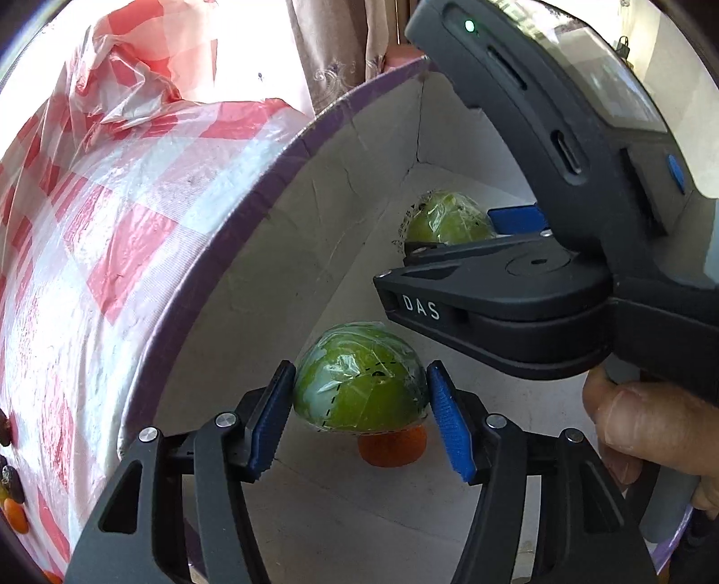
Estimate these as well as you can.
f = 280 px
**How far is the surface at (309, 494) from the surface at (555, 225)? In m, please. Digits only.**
0.190

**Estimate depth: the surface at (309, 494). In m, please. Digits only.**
0.143

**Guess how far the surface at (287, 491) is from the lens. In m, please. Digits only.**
0.145

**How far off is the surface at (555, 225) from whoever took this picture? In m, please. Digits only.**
0.044

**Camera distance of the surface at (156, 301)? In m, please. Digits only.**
0.086

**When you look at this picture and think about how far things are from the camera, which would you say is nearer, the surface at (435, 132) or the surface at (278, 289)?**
surface at (278, 289)

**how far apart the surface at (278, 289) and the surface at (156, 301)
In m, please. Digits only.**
0.065

